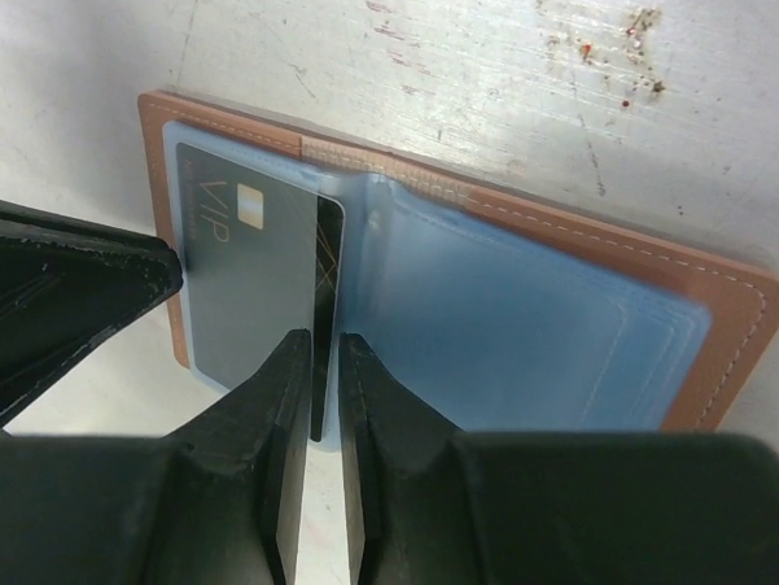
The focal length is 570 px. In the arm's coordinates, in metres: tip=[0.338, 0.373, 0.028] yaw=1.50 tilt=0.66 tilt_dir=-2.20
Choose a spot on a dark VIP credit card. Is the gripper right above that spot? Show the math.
Dark VIP credit card: pixel (263, 227)
Going straight down, the gripper lands at: (351, 314)
Offset right in the image ≈ -0.022 m
Offset up in the image ≈ 0.026 m
Image right, in the arm's axes = (cos(yaw), sin(yaw)) = (cos(1.50), sin(1.50)) = (0.071, 0.997)
Image up, in the arm's axes = (-sin(yaw), cos(yaw)) = (-0.997, 0.071)
Move = offset right × image right + offset up × image up = -0.022 × (0.071, 0.997) + 0.026 × (-0.997, 0.071) = (-0.027, -0.020) m
New position = tip + move = (0.338, 0.373) + (-0.027, -0.020) = (0.311, 0.353) m
Distance to move = √((-0.027)² + (-0.020)²) = 0.034 m
Lined up (within 0.02 m)? 0.034 ≥ 0.02, so no
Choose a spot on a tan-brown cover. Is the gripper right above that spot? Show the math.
Tan-brown cover: pixel (740, 292)
Going straight down, the gripper lands at: (351, 314)
Offset right in the image ≈ 0.082 m
Offset up in the image ≈ 0.039 m
Image right, in the arm's axes = (cos(yaw), sin(yaw)) = (cos(1.50), sin(1.50)) = (0.071, 0.997)
Image up, in the arm's axes = (-sin(yaw), cos(yaw)) = (-0.997, 0.071)
Move = offset right × image right + offset up × image up = 0.082 × (0.071, 0.997) + 0.039 × (-0.997, 0.071) = (-0.033, 0.085) m
New position = tip + move = (0.338, 0.373) + (-0.033, 0.085) = (0.305, 0.458) m
Distance to move = √((-0.033)² + 0.085²) = 0.091 m
Lined up (within 0.02 m)? 0.091 ≥ 0.02, so no
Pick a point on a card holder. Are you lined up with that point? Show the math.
Card holder: pixel (440, 209)
Going straight down, the gripper lands at: (351, 314)
Offset right in the image ≈ 0.024 m
Offset up in the image ≈ 0.040 m
Image right, in the arm's axes = (cos(yaw), sin(yaw)) = (cos(1.50), sin(1.50)) = (0.071, 0.997)
Image up, in the arm's axes = (-sin(yaw), cos(yaw)) = (-0.997, 0.071)
Move = offset right × image right + offset up × image up = 0.024 × (0.071, 0.997) + 0.040 × (-0.997, 0.071) = (-0.038, 0.027) m
New position = tip + move = (0.338, 0.373) + (-0.038, 0.027) = (0.300, 0.400) m
Distance to move = √((-0.038)² + 0.027²) = 0.047 m
Lined up (within 0.02 m)? 0.047 ≥ 0.02, so no
